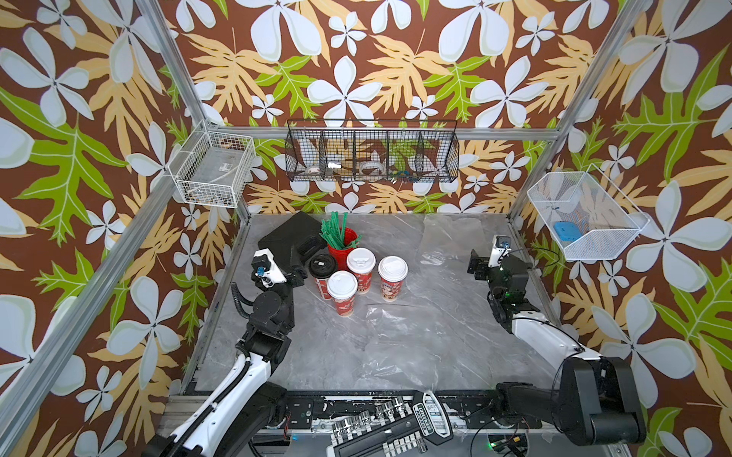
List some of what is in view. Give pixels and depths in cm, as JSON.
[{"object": "socket wrench set tray", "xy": [395, 428], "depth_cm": 72.7}, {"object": "black lid red cup", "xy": [321, 266], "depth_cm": 84.9}, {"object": "black wire basket", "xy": [393, 149], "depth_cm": 97.7}, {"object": "green wrapped straws bundle", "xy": [334, 234], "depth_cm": 97.0}, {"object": "red straw holder cup", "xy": [349, 234], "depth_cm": 98.8}]
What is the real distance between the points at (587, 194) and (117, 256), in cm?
123.5
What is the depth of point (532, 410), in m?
0.573
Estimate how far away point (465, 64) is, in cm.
80.0
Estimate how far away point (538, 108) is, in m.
0.906
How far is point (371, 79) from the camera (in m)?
0.827
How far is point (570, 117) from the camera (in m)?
0.897
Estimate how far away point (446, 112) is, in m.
0.907
